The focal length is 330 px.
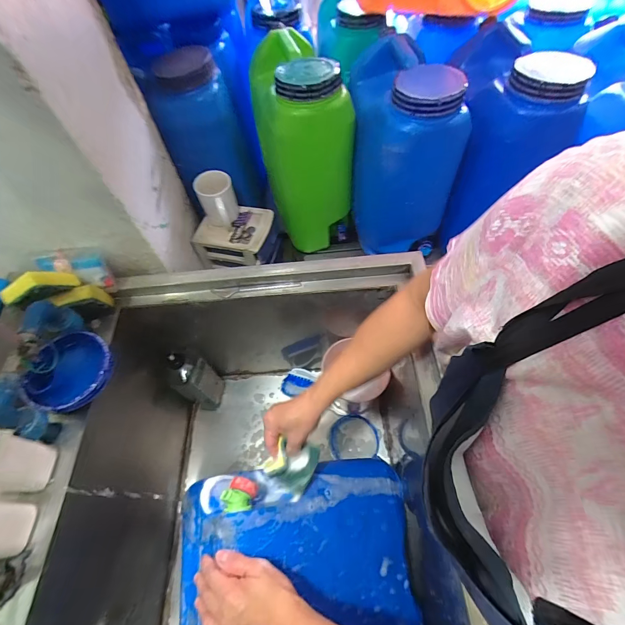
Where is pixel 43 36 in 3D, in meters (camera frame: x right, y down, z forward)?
(-0.312, -0.320, 0.383)

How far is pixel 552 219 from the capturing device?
222mm

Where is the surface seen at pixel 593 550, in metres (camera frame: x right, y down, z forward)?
(0.148, 0.125, 0.174)

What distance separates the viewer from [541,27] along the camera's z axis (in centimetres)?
72.2

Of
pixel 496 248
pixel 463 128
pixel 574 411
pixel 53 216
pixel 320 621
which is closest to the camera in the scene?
pixel 574 411

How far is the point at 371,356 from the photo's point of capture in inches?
17.52

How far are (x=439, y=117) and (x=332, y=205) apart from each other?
0.973 ft

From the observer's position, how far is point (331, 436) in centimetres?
82.8

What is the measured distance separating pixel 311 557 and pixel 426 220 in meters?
0.685

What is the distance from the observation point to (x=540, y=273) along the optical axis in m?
0.225

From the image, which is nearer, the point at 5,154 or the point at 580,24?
the point at 5,154

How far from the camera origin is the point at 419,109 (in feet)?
1.836

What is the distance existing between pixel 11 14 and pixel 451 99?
58.4 cm

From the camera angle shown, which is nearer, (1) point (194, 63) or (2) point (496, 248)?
(2) point (496, 248)

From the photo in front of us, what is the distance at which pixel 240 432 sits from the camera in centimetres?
85.0

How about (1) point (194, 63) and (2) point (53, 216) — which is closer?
(2) point (53, 216)

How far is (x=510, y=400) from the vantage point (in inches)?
9.62

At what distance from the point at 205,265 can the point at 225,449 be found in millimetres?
462

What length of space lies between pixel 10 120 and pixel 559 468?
0.636 metres

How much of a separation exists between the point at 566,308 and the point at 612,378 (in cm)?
4.9

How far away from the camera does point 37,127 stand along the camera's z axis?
0.399 metres

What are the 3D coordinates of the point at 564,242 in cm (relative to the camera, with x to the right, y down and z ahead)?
(16.2, -4.5, 21.2)

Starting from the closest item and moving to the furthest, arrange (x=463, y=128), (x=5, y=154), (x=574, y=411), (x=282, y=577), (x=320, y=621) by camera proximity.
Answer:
(x=574, y=411), (x=320, y=621), (x=282, y=577), (x=5, y=154), (x=463, y=128)
